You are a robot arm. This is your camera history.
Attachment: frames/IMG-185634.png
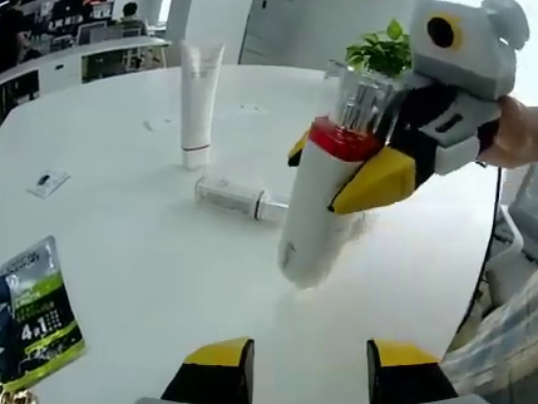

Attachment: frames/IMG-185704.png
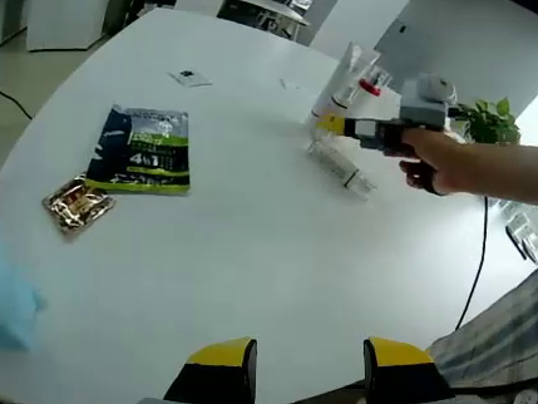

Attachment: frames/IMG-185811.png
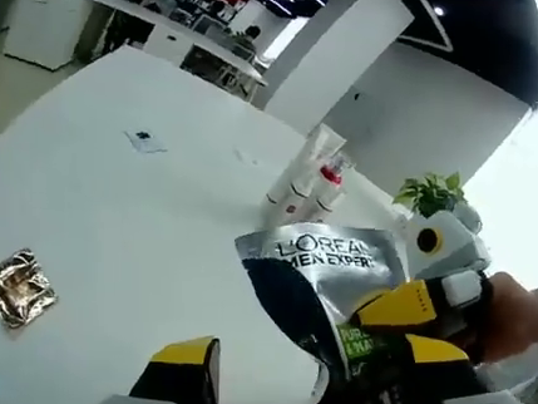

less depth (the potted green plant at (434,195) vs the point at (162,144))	The point at (162,144).
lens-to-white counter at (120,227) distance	26 centimetres.
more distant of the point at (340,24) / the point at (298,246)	The point at (340,24).
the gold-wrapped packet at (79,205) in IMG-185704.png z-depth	21 centimetres.
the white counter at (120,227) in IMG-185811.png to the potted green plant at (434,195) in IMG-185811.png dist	111 centimetres.
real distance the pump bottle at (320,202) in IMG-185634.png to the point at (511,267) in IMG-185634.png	120 centimetres.
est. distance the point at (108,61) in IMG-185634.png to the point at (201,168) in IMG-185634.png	326 centimetres.
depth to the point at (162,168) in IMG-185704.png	28 centimetres.
